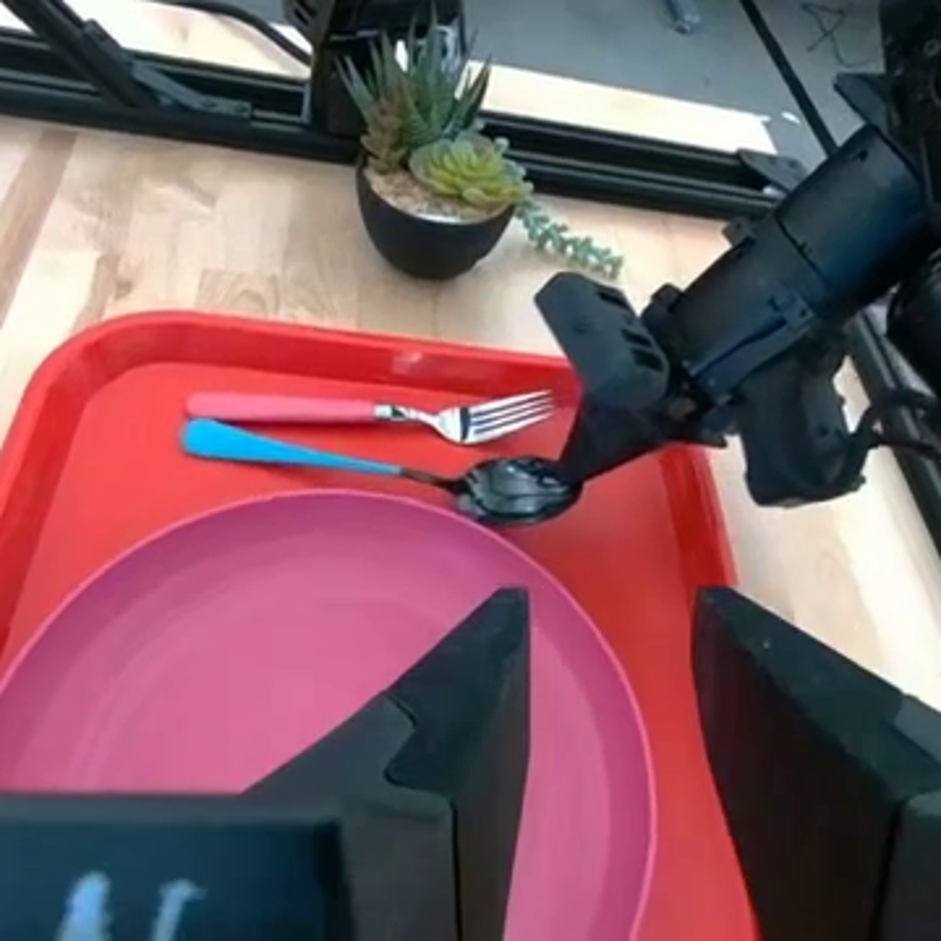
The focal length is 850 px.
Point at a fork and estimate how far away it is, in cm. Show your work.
Pixel: (479, 422)
Edges: (213, 418), (542, 418)
Apparent size = 542 - 213 = 329 px
Real size: about 17.6 cm
Depth = focal length * real size / apparent size = 850 * 17.6 / 329 = 45.5 cm
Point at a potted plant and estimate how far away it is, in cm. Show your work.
Pixel: (437, 181)
Edges: (371, 242), (506, 151)
Apparent size = sqrt((506 - 371)^2 + (242 - 151)^2) = 163 px
Real size: about 9.8 cm
Depth = focal length * real size / apparent size = 850 * 9.8 / 163 = 51.1 cm
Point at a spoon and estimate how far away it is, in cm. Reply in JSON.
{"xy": [508, 492], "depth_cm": 42.3}
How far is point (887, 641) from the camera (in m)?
0.45
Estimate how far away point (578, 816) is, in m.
0.34
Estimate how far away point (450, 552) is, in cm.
38.9
